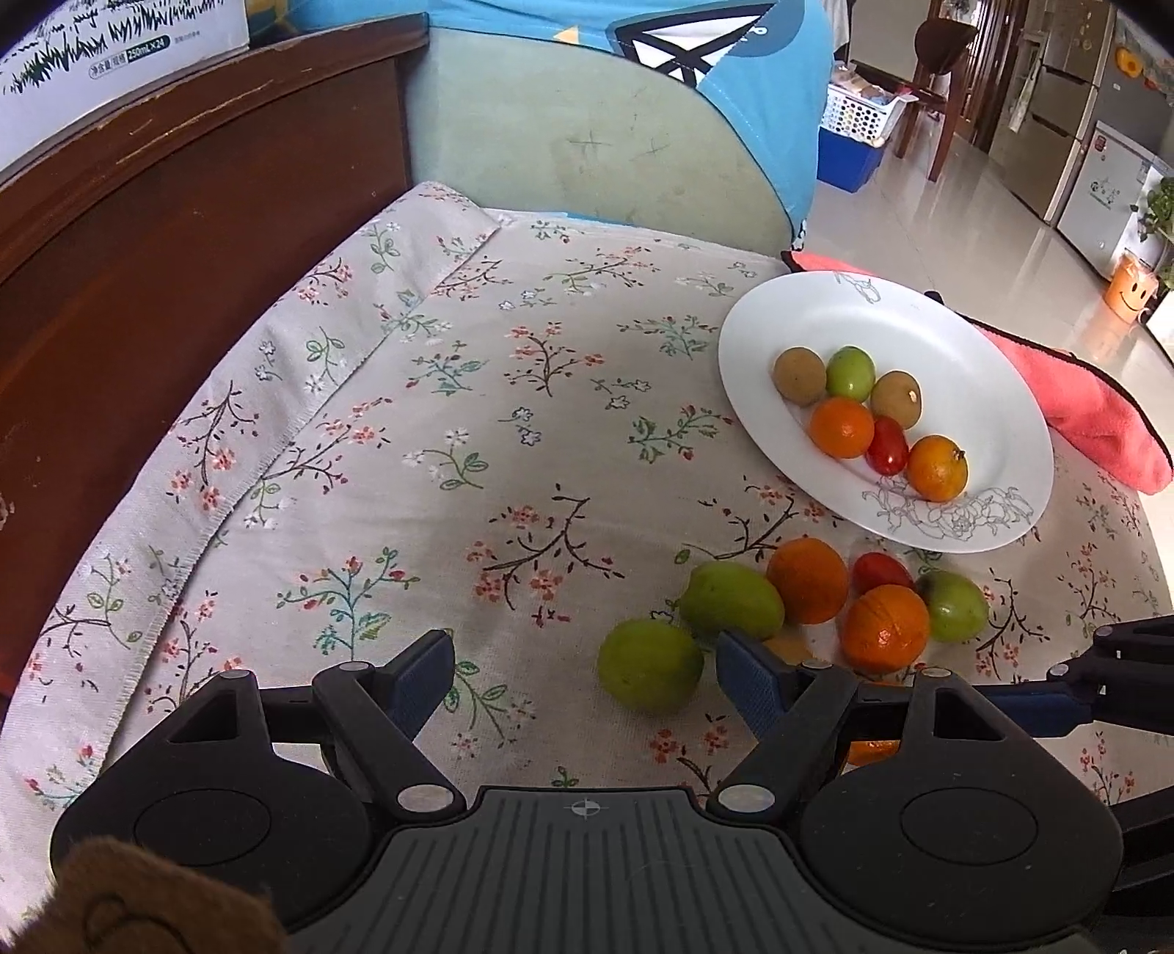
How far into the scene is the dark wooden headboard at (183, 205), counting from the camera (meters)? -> 0.170 meters
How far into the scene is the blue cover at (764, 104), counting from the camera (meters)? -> 0.292 meters
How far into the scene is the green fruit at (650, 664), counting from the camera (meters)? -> 0.161 meters
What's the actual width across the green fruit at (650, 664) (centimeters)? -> 3.3 centimeters
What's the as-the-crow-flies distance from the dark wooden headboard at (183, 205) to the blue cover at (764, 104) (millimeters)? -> 361 millimeters
